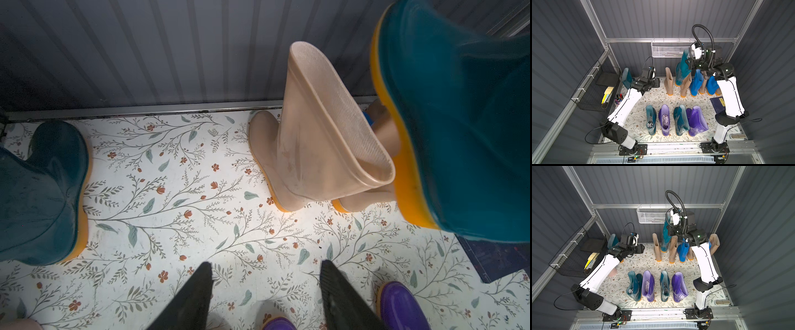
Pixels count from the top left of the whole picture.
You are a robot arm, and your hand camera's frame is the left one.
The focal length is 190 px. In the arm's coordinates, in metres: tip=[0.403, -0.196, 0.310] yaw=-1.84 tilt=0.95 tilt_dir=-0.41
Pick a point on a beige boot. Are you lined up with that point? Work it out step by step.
Beige boot: pixel (321, 128)
Spot straight below the gripper: (236, 264)
Gap right in the image ≈ 0.064 m
Gap up in the image ≈ 0.116 m
Image right, in the arm's axes = (cos(yaw), sin(yaw)) = (cos(-1.84), sin(-1.84)) = (-0.266, -0.964)
Image up, in the arm's axes = (-sin(yaw), cos(yaw)) = (0.964, -0.266)
Move = gap right · image right + gap up · image up = 0.064 · (-0.266, -0.964) + 0.116 · (0.964, -0.266) = (0.095, -0.093) m
Goal = tip + move = (0.403, -0.196) + (0.095, -0.093) = (0.498, -0.289) m
Distance to move = √(0.095² + (-0.093)²) = 0.133 m
Lined up (within 0.02 m)? 0.133 ≥ 0.02, so no
